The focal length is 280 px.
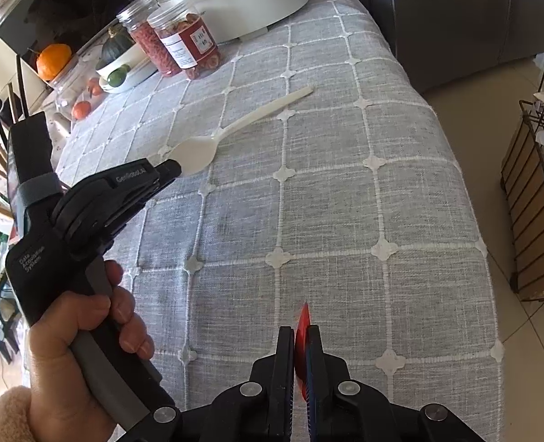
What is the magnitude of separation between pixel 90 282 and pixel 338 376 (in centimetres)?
14.4

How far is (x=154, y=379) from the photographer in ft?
0.454

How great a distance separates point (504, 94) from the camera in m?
0.506

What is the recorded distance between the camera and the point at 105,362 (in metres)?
0.121

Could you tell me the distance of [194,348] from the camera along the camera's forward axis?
184 mm

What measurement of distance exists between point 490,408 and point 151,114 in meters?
0.468

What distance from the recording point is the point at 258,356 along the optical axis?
165 millimetres

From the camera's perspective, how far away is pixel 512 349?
31.3 centimetres

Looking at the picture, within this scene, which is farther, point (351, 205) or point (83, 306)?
point (351, 205)

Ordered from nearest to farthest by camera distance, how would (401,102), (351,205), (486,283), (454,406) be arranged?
1. (454,406)
2. (486,283)
3. (351,205)
4. (401,102)

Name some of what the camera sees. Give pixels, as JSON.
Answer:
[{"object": "thin red utensil", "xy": [304, 315]}]

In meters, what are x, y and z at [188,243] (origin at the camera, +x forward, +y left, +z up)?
(0.227, 0.070, -0.017)

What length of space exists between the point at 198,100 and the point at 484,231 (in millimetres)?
513

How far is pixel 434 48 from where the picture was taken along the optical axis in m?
0.434

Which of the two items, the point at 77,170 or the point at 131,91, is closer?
the point at 77,170

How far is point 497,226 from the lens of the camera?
0.401 metres

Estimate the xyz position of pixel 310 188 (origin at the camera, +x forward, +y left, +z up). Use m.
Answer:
(0.207, -0.028, 0.025)

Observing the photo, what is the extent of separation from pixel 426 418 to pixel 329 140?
8.12 inches
